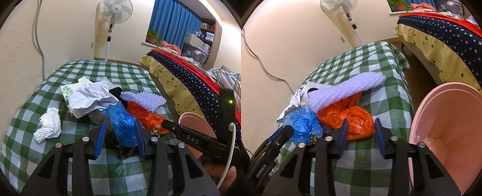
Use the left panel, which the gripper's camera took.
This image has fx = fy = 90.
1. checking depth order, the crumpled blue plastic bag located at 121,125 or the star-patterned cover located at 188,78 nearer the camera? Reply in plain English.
Of the two, the crumpled blue plastic bag located at 121,125 and the star-patterned cover located at 188,78, the one nearest the camera is the crumpled blue plastic bag.
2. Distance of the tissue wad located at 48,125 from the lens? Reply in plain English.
The tissue wad located at 48,125 lies at roughly 12.5cm from the camera.
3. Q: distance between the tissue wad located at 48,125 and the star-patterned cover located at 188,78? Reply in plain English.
The distance of the tissue wad located at 48,125 from the star-patterned cover located at 188,78 is about 62.3cm.
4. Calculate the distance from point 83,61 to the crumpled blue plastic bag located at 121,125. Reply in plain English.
The vector from point 83,61 to the crumpled blue plastic bag located at 121,125 has a length of 46.2cm.
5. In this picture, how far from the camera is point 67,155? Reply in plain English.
The distance from the camera to point 67,155 is 6.1cm.
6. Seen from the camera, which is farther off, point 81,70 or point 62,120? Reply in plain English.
From the camera's viewpoint, the farther of point 81,70 and point 62,120 is point 81,70.
